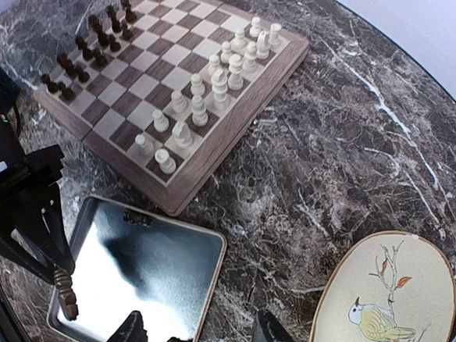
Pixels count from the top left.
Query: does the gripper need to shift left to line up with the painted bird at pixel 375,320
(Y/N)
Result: N.
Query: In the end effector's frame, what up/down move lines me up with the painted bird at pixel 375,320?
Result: Down by 137 mm.
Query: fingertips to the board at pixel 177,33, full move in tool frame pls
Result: Left by 31 mm / up by 139 mm / forward by 324 mm.
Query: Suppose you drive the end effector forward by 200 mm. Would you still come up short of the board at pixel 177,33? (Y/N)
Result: Y.
